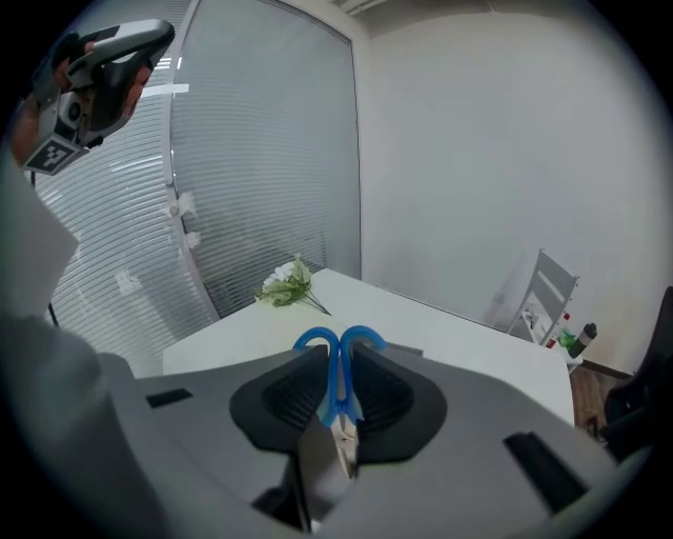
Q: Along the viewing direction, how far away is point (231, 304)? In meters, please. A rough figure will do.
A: 0.66
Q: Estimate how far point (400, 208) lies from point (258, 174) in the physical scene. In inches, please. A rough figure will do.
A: 36
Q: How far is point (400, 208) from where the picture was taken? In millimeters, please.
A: 1050
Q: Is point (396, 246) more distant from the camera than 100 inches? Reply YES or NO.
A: NO
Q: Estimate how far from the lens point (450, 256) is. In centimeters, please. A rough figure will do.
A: 94
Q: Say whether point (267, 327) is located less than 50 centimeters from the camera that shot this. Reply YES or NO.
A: YES
